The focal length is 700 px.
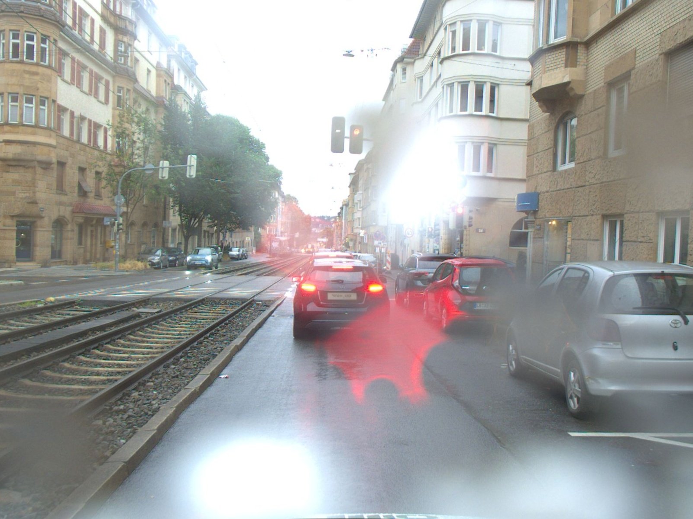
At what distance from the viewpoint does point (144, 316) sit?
53.3 feet

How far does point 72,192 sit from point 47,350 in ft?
118

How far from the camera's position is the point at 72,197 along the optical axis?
43.9 metres

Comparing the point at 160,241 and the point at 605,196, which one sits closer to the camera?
the point at 605,196

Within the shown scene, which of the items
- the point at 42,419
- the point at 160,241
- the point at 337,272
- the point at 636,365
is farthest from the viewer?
the point at 160,241

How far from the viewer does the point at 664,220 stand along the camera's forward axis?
1475 centimetres

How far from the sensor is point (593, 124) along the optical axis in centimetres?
1846

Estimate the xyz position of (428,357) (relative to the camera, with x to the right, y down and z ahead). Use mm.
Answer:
(1237, 1418, 10613)

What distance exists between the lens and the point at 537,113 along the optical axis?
2347cm

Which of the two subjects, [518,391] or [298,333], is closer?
[518,391]

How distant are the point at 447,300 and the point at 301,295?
10.7 ft

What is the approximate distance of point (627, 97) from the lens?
1678 centimetres

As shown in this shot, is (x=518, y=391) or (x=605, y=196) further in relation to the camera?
(x=605, y=196)

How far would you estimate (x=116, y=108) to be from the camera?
51.8m

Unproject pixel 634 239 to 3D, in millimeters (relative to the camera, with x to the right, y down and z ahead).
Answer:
(6513, -425, 15832)

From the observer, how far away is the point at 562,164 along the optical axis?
2162 cm

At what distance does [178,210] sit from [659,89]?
171 feet

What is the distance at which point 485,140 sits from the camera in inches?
1529

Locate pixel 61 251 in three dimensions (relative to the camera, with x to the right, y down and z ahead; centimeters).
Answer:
(-1782, -47, 4376)

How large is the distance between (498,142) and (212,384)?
3351 centimetres

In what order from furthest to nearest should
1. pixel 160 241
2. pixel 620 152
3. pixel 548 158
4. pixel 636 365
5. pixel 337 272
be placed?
pixel 160 241 → pixel 548 158 → pixel 620 152 → pixel 337 272 → pixel 636 365

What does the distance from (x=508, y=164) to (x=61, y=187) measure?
1057 inches

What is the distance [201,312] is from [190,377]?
997 cm
